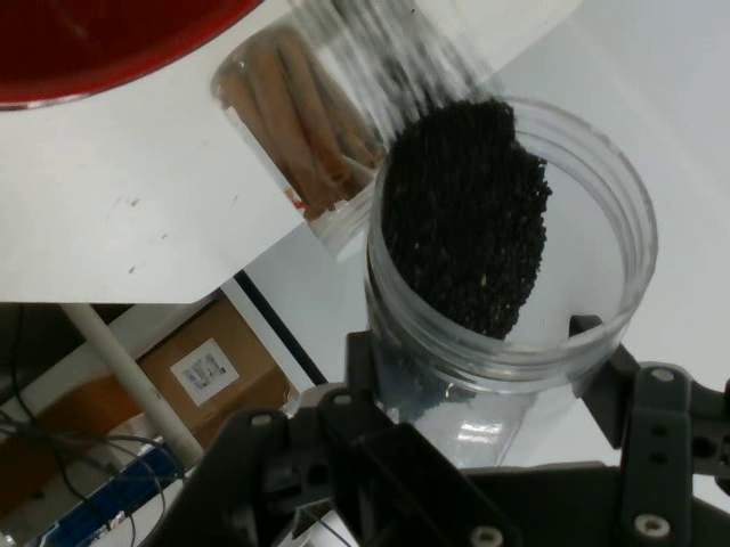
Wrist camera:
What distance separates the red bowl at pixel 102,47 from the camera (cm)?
19.7

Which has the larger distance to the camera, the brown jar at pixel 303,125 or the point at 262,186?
point at 262,186

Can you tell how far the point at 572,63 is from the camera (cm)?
107.5

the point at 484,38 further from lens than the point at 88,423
No.

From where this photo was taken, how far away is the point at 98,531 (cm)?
130.9

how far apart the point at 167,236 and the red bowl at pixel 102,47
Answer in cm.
37.2

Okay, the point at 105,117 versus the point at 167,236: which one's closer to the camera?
point at 105,117

